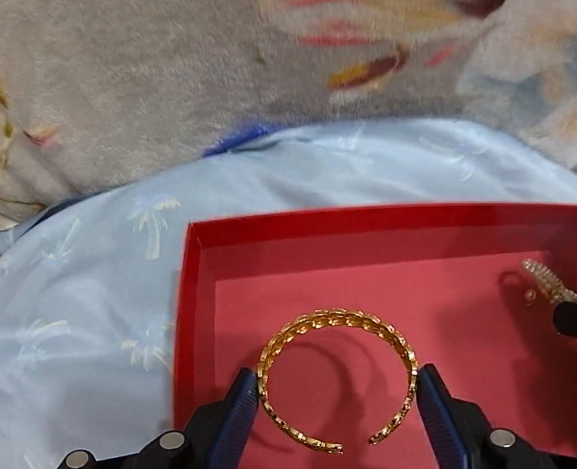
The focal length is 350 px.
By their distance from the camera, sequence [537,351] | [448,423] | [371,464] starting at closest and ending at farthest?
[448,423] < [371,464] < [537,351]

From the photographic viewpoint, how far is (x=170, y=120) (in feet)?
0.791

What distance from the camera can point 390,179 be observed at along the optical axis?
21.9cm

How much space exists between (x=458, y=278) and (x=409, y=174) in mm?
77

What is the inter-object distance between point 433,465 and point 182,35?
0.279 meters

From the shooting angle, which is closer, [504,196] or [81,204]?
[504,196]

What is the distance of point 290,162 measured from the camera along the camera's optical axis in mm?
236

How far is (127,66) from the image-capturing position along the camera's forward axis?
19.9 centimetres

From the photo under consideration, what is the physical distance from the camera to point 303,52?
201 millimetres

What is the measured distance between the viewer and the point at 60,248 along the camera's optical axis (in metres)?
0.230

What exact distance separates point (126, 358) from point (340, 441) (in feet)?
0.428

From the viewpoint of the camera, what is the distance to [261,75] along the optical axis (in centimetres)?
21.6

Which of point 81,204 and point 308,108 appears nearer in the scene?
point 308,108

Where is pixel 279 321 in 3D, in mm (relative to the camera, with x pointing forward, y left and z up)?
(178, 5, -45)

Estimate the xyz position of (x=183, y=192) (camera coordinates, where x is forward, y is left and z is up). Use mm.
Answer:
(245, 77, 32)

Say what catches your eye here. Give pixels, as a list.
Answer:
- open gold chain-link cuff bangle (338, 377)

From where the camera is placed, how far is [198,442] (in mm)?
69

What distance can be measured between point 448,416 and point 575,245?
7.37 inches
